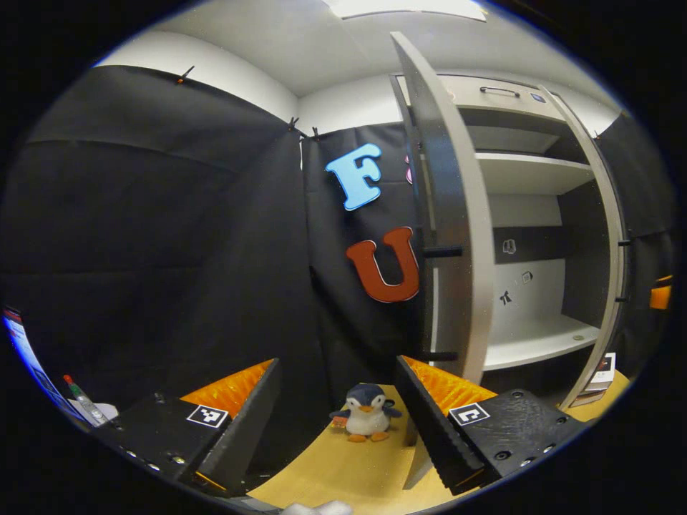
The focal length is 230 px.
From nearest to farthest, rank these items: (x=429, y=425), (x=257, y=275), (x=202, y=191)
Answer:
(x=429, y=425)
(x=202, y=191)
(x=257, y=275)

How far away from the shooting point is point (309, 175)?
3.510ft

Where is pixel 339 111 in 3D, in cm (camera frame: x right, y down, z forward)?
(-3.3, -138.5, 156.5)

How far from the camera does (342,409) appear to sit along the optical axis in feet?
1.922

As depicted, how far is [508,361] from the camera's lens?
319mm

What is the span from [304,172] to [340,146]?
23.7 centimetres

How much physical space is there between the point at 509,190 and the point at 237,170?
34.54 inches

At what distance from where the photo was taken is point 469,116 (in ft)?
1.206

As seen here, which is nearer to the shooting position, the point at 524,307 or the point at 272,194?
the point at 524,307

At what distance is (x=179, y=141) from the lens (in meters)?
0.476

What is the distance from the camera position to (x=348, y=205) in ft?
3.316

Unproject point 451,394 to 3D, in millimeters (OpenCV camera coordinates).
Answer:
(54, 78, 87)

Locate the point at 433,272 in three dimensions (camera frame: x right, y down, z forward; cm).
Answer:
(14.8, 2.8, 36.3)

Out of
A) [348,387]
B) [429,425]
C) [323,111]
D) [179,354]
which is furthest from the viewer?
[323,111]

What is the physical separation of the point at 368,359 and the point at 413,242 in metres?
0.670

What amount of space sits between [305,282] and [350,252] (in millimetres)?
253

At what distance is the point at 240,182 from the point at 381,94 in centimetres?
158.5

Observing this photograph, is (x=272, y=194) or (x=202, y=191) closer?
(x=202, y=191)

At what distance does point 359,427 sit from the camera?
0.476 m

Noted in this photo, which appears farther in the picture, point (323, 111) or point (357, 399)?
point (323, 111)

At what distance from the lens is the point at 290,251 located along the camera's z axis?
957 mm

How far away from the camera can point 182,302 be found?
52.5cm

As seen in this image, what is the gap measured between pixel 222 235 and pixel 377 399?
70.6cm
